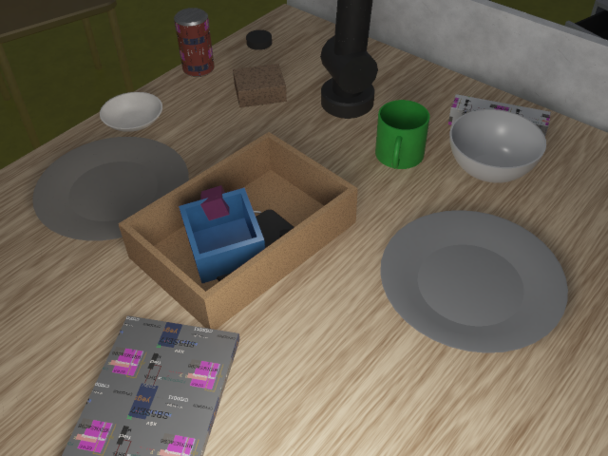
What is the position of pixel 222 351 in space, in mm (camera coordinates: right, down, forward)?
(-108, 165, 886)

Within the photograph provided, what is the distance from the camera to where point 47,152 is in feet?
3.946

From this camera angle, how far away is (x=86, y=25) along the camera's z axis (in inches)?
102.41

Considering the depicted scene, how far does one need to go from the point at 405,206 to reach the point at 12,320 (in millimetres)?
622

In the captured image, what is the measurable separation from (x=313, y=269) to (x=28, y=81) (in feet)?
7.035

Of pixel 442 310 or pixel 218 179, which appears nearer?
pixel 442 310

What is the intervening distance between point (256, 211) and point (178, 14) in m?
0.479

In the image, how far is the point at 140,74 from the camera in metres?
2.718

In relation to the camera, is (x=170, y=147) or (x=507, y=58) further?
(x=507, y=58)

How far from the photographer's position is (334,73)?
1.199m

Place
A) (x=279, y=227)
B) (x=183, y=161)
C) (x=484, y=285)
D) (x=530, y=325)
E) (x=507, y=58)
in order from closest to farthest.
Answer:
1. (x=530, y=325)
2. (x=484, y=285)
3. (x=279, y=227)
4. (x=183, y=161)
5. (x=507, y=58)

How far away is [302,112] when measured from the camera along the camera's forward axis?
127.4 centimetres

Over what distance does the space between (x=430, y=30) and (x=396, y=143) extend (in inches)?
15.84

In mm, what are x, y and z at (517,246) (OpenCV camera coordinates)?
(325, 28, 1010)

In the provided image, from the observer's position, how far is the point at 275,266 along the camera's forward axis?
0.958 metres

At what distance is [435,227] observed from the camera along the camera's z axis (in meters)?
1.037

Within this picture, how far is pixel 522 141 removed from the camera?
115.3 cm
